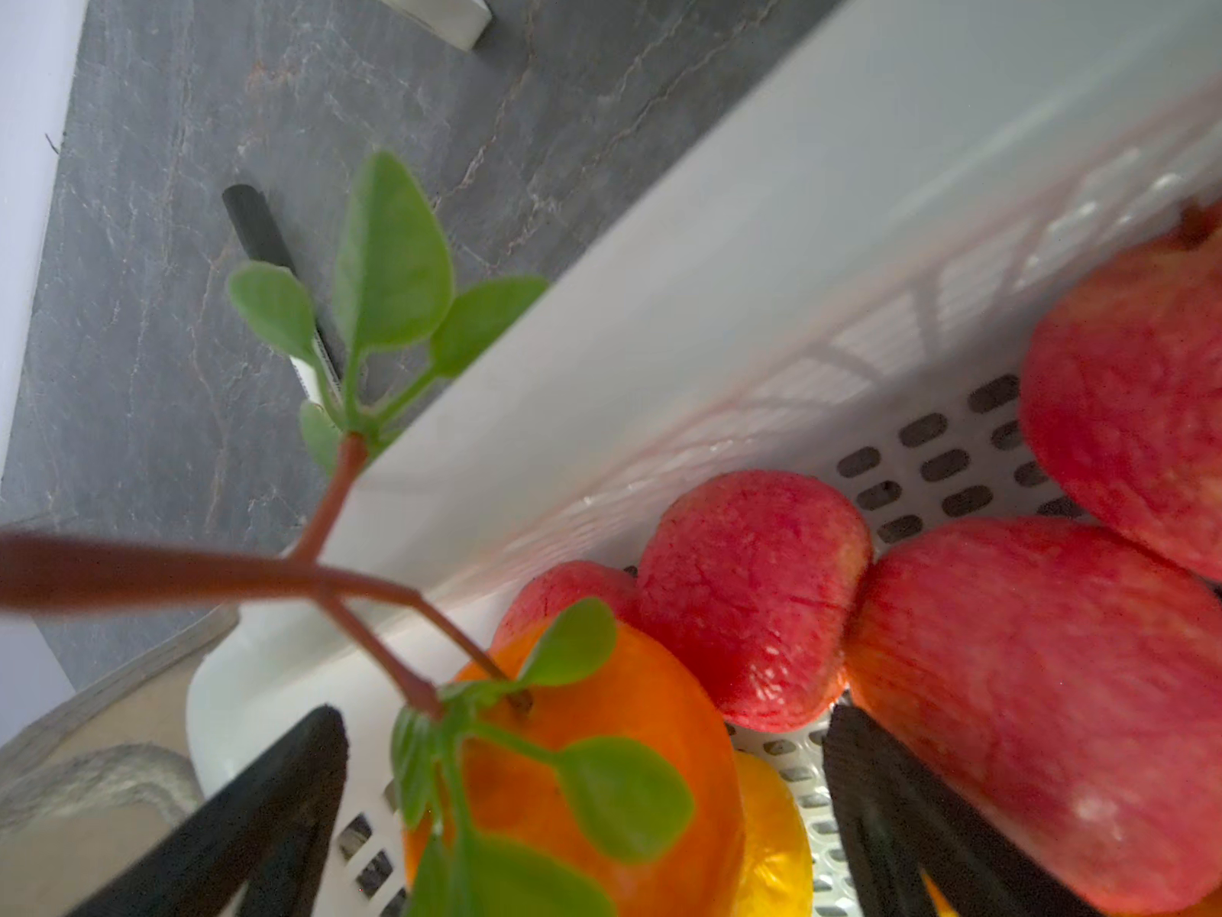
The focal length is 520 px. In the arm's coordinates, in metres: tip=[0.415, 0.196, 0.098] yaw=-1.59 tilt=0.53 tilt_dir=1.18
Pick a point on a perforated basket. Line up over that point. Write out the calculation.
Perforated basket: at (894, 138)
Going straight down, the gripper lands at: (638, 638)
Gap right in the image: about 0.037 m
Gap up in the image: about 0.084 m
Image right, in the arm's axes = (cos(yaw), sin(yaw)) = (cos(-1.59), sin(-1.59)) = (-0.019, -1.000)
Image up, in the arm's axes = (-sin(yaw), cos(yaw)) = (1.000, -0.019)
Move = gap right * image right + gap up * image up = 0.037 * (-0.019, -1.000) + 0.084 * (1.000, -0.019) = (0.083, -0.039) m
New position = tip + move = (0.415, 0.196) + (0.083, -0.039) = (0.498, 0.157) m
Length of the move = sqrt(0.083^2 + (-0.039)^2) = 0.092 m
Already lined up (within 0.02 m)? 0.092 >= 0.02, so no
